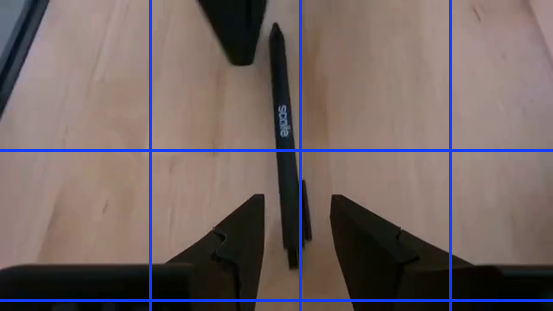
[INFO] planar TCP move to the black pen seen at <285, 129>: Left by 0.4 centimeters, up by 1.7 centimeters.
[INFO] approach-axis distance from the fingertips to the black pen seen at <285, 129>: 5.0 centimeters.
